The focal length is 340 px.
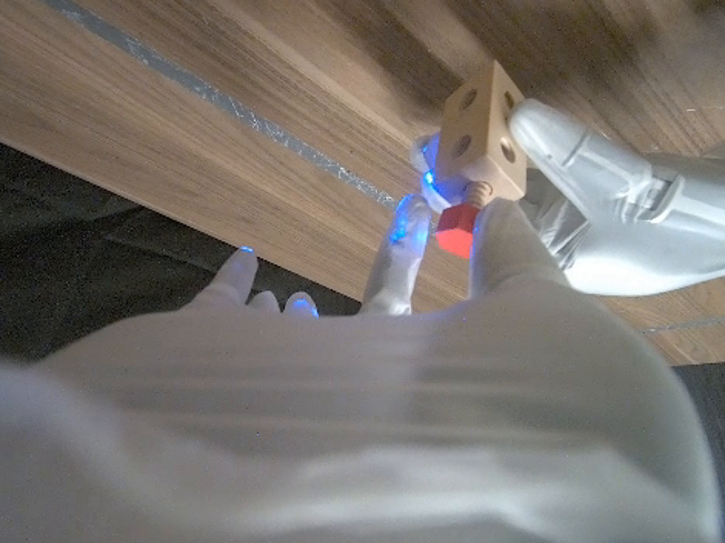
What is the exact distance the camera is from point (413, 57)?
0.906ft

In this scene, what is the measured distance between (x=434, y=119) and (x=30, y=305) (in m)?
0.507

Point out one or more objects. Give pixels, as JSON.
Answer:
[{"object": "screw", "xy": [461, 225]}, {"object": "block", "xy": [485, 128]}]

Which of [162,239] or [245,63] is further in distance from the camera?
[162,239]

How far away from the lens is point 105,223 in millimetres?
464

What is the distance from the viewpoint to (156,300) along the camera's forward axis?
476 millimetres

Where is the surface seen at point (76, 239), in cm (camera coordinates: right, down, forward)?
(-38.7, -4.0, 43.8)

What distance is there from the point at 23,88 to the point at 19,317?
0.786 feet

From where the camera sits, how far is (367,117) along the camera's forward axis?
1.068ft

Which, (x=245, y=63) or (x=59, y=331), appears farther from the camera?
(x=59, y=331)

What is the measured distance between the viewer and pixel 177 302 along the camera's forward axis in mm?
493

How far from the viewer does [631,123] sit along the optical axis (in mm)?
306

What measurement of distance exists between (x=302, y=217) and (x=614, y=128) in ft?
1.108

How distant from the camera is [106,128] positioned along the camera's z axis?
36.9 cm

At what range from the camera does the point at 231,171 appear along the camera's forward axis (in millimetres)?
405

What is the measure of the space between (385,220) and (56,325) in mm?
435

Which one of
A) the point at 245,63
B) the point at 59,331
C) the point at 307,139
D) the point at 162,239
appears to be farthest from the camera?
the point at 162,239

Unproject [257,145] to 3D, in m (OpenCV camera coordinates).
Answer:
(-0.114, -0.125, 0.366)
